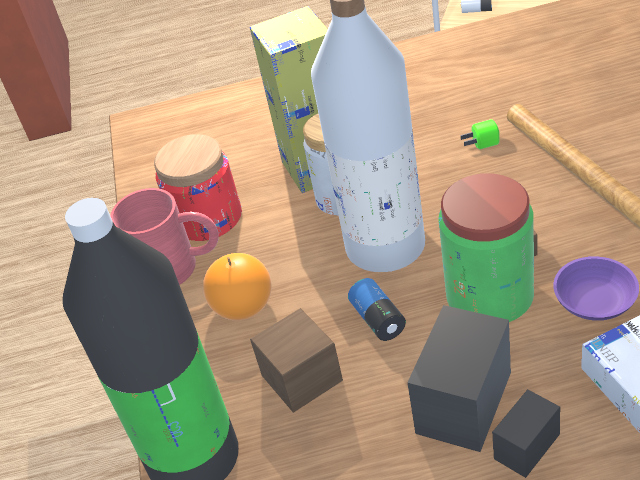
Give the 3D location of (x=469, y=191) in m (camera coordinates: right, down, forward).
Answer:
(0.140, -0.045, 0.917)

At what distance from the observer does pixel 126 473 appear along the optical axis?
5.478ft

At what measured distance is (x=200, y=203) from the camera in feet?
3.53

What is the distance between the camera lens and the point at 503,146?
3.802 feet

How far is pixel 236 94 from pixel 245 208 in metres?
0.23

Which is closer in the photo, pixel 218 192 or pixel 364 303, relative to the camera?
pixel 364 303

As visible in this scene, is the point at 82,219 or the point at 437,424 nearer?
the point at 82,219

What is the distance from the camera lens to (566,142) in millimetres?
1108

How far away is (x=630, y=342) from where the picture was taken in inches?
34.73

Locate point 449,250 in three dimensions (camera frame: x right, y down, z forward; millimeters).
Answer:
(121, 10, 917)

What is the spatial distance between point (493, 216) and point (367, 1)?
72.96 inches

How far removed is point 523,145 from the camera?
115.4cm

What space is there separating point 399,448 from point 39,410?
3.587ft

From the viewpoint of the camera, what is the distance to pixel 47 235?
2.15 meters

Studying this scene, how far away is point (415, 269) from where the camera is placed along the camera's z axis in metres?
1.04

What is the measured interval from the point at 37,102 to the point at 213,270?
1506 mm

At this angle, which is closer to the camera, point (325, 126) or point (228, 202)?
point (325, 126)
